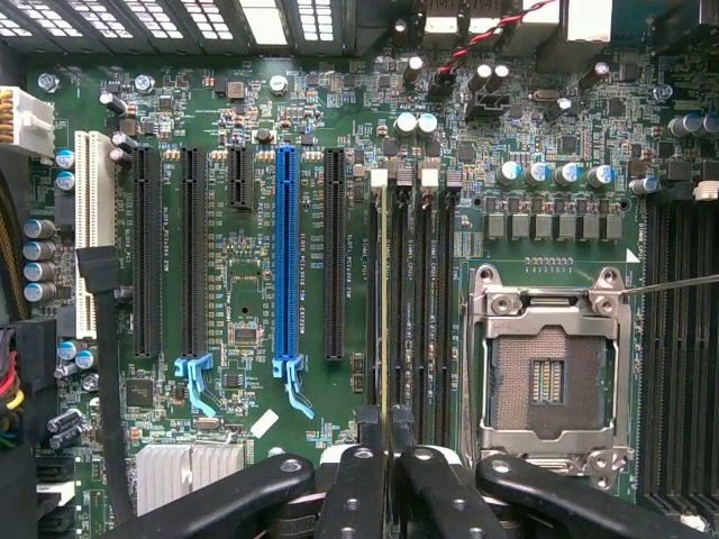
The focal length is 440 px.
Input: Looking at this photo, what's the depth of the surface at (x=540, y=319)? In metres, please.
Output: From the viewpoint of this photo, the surface at (x=540, y=319) is 0.191 metres away.
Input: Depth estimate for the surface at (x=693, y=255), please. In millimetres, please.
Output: Along the camera's viewing axis, the surface at (x=693, y=255) is 197 millimetres out.
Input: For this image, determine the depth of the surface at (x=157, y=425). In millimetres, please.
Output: Along the camera's viewing axis, the surface at (x=157, y=425) is 197 millimetres out.
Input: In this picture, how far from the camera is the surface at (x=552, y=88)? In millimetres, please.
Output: The camera sees the surface at (x=552, y=88) at a depth of 195 millimetres.
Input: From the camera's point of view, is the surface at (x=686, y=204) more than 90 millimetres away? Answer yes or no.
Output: yes
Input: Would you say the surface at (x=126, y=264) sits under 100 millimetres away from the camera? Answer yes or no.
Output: no
